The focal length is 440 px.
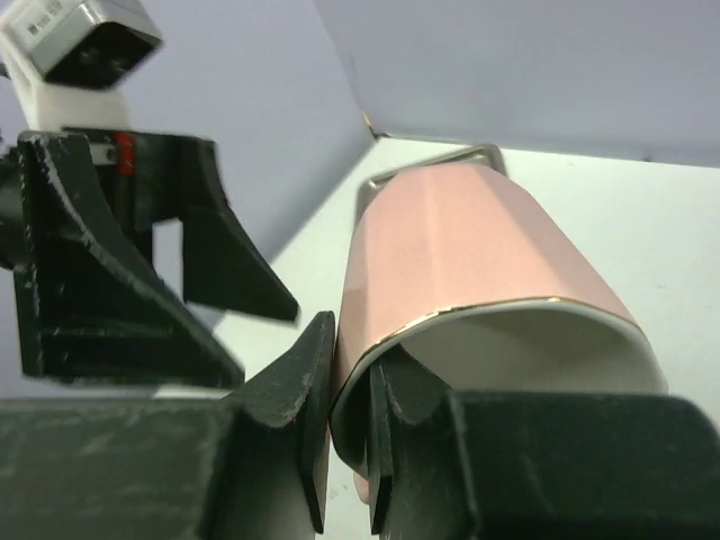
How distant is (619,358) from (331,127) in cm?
82.4

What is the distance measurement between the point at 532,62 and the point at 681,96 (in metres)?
0.190

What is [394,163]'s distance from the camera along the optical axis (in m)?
0.858

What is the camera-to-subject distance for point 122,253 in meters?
0.171

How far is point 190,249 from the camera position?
0.260 meters

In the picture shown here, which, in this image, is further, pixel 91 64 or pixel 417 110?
pixel 417 110

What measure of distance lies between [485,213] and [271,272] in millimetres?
152

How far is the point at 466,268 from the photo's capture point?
0.359ft

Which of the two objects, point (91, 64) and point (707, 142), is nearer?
point (91, 64)

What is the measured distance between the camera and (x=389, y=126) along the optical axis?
922mm

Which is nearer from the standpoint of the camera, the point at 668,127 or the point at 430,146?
the point at 668,127

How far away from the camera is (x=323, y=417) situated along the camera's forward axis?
0.095m

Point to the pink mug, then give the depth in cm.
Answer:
(473, 246), 11.7 cm

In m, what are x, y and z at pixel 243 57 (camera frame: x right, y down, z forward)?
(-0.184, -0.340, 0.711)

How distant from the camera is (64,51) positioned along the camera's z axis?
0.176 metres

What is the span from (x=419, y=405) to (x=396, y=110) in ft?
2.850

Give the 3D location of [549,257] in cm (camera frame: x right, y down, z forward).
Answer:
(4.9, -0.3, 11.3)

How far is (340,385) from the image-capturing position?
109 millimetres
